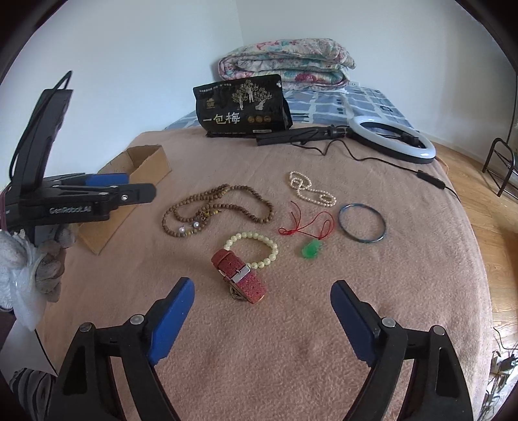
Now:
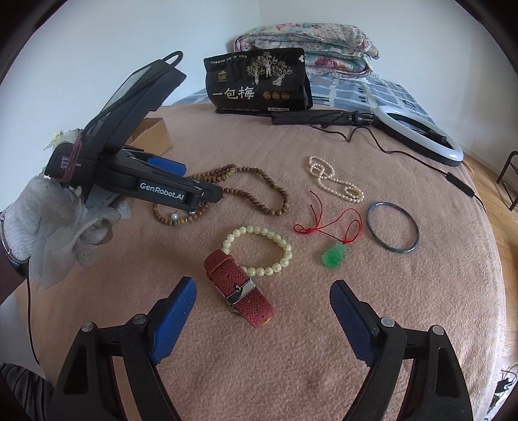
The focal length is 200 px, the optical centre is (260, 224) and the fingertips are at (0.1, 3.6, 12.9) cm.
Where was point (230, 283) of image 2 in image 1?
[232, 268]
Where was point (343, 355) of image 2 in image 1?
[325, 325]
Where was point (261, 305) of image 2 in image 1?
[255, 284]
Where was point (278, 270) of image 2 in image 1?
[268, 263]
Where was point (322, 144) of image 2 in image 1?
[301, 160]
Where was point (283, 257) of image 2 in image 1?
[271, 253]
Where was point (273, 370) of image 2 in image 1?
[270, 341]
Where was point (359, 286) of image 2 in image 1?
[333, 270]
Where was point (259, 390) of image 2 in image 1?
[261, 358]
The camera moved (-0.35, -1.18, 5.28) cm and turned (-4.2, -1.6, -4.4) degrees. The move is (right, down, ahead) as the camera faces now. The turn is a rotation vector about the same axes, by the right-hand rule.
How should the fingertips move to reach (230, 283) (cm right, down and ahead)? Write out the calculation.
Match in image 1: (232, 268)
Lens distortion: small
With the camera's turn undone = (232, 268) rotated by (4.2, 1.6, 4.4) degrees = (235, 251)
Disparity in y = 251 - 283 = -32 px
Pixels from centre = 251 - 224 = 27 px
Depth = (focal length · move down - pixels from centre · move ahead) / disparity = (200 · (-1.18) - 27 · 5.28) / (-32) = (-236 - 142.56) / (-32) = -378.56 / (-32) = 11.8 cm
Right of the camera = (x - centre x) · depth / focal length = (230 - 260) · 11.8 / 200 = -1.8 cm
Down from the camera = (y - centre y) · depth / focal length = (283 - 224) · 11.8 / 200 = 3.5 cm
Offset = (right, down, depth) - fingertips = (-1.8, 3.5, 11.8) - (0.1, 3.6, 12.9) = (-1.9, -0.1, -1.1) cm
Between the fingers? yes
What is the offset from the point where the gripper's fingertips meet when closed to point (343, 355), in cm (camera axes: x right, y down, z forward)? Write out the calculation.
Match in image 1: (325, 325)
Lens distortion: too large to triangulate
Depth ≈ 12.0 cm
Right of the camera ≈ 6.4 cm
Down from the camera ≈ 10.1 cm
Offset = (right, down, depth) - fingertips = (6.4, 10.1, 12.0) - (0.1, 3.6, 12.9) = (6.3, 6.5, -0.9) cm
Between the fingers? no
